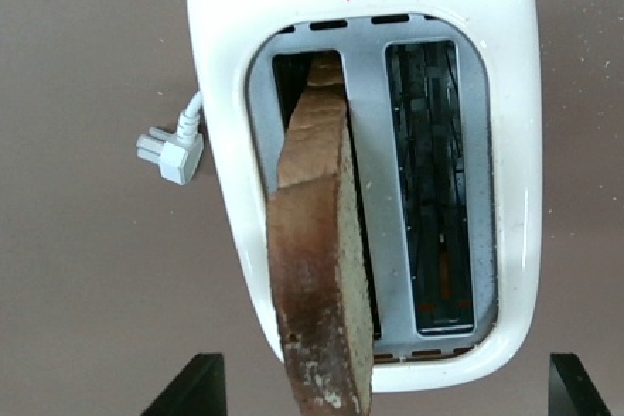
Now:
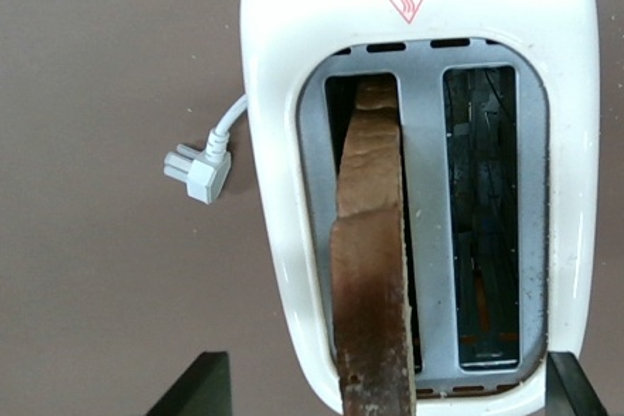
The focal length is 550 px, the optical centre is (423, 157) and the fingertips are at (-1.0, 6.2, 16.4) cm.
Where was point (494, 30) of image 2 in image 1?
[431, 5]
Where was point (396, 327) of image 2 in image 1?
[330, 288]
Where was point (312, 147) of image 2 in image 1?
[262, 124]
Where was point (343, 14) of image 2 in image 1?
out of view
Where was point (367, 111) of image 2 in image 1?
[317, 87]
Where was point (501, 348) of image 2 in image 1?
[458, 314]
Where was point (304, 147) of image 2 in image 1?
[255, 124]
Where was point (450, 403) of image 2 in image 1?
[409, 367]
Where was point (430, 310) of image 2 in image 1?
[386, 278]
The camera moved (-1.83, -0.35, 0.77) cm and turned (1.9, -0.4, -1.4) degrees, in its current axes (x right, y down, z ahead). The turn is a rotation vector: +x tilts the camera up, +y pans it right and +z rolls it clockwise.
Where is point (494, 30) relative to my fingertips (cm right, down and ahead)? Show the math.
Match in image 1: (431, 5)
Lens distortion: small
Corrected for the turn = (431, 5) rotated by (-1.9, 0.4, 1.4) degrees = (438, 25)
Shift in x = 438 - 494 = -56 px
Pixels from centre = 438 - 423 = 15 px
Depth = (focal length * move right - pixels from centre * move ahead) / shift = (550 * (-1.83) - 15 * 0.77) / (-56) = (-1006.5 - 11.55) / (-56) = -1018.05 / (-56) = 18.2 cm
Right of the camera = (x - centre x) * depth / focal length = (494 - 423) * 18.2 / 550 = 2.3 cm
Down from the camera = (y - centre y) * depth / focal length = (30 - 157) * 18.2 / 550 = -4.2 cm
Offset = (right, down, depth) - fingertips = (2.3, -4.2, 18.2) - (-1.0, 6.2, 16.4) = (3.3, -10.4, 1.8) cm
Between the fingers? no
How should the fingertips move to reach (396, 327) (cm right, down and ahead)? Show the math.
Match in image 1: (330, 288)
Lens distortion: small
Corrected for the turn = (330, 288) rotated by (-1.9, 0.4, 1.4) degrees = (330, 305)
Shift in x = 330 - 396 = -66 px
Pixels from centre = 330 - 423 = -93 px
Depth = (focal length * move right - pixels from centre * move ahead) / shift = (550 * (-1.83) - (-93) * 0.77) / (-66) = (-1006.5 - (-71.61)) / (-66) = -934.89 / (-66) = 14.2 cm
Right of the camera = (x - centre x) * depth / focal length = (396 - 423) * 14.2 / 550 = -0.7 cm
Down from the camera = (y - centre y) * depth / focal length = (327 - 157) * 14.2 / 550 = 4.4 cm
Offset = (right, down, depth) - fingertips = (-0.7, 4.4, 14.2) - (-1.0, 6.2, 16.4) = (0.3, -1.8, -2.2) cm
Between the fingers? no
